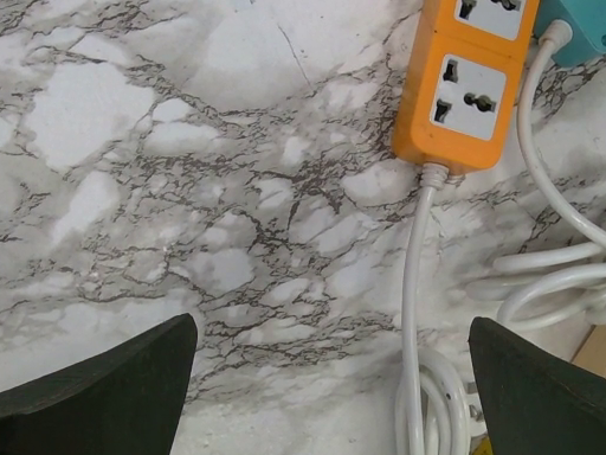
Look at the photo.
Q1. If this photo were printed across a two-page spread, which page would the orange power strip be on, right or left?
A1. right

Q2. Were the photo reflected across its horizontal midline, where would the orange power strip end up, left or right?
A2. right

